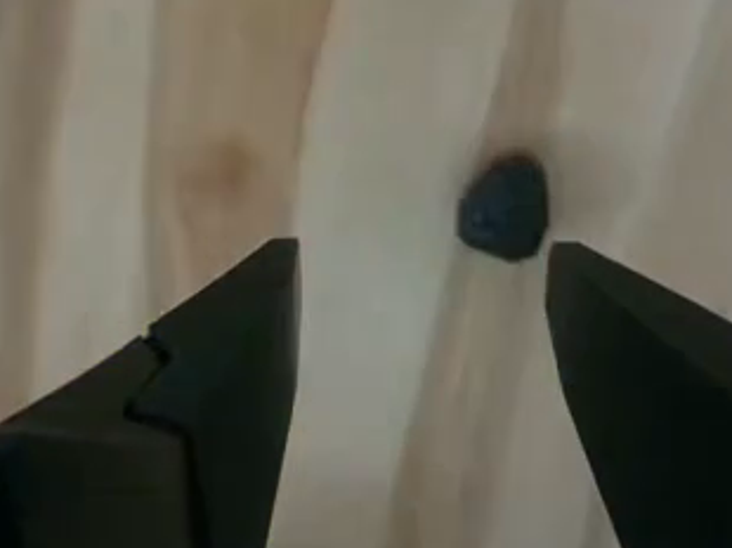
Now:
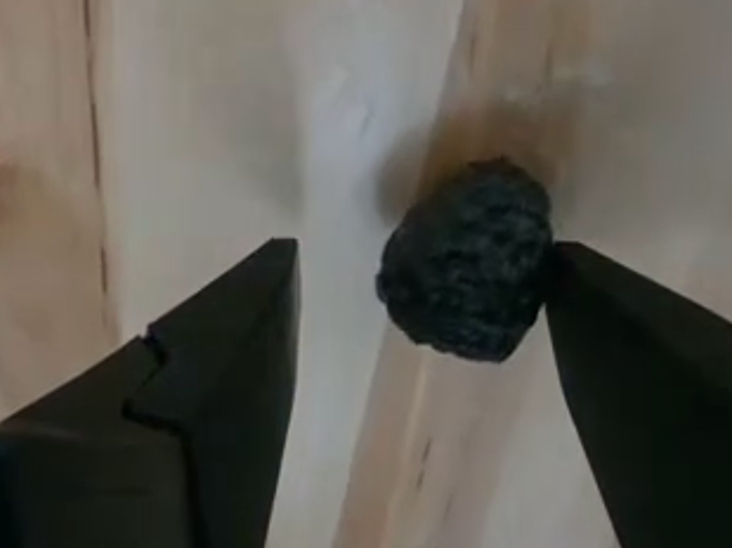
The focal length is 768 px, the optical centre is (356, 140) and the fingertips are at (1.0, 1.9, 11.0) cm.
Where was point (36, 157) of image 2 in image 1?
[263, 146]
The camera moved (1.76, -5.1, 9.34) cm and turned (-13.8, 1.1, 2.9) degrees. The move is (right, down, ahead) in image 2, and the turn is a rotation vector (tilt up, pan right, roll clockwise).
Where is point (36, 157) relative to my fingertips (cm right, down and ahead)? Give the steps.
Same point in image 1: (263, 146)
Lens distortion: small
With the camera's turn undone = (263, 146) rotated by (13.8, -1.1, -2.9) degrees = (241, -37)
Shift in x = 241 - 36 = 205 px
Pixels from centre = 241 - 356 = -115 px
Depth = (focal length * move right - pixels from centre * move ahead) / shift = (768 * 1.76 - (-115) * 9.34) / 205 = (1351.68 - (-1074.1)) / 205 = 2425.78 / 205 = 11.8 cm
Right of the camera = (x - centre x) * depth / focal length = (36 - 356) * 11.8 / 768 = -4.9 cm
Down from the camera = (y - centre y) * depth / focal length = (157 - 140) * 11.8 / 768 = 0.3 cm
From the fingertips = (right, down, depth) - fingertips = (-4.9, 0.3, 11.8) - (1.0, 1.9, 11.0) = (-5.9, -1.6, 0.8) cm
Between the fingers? no
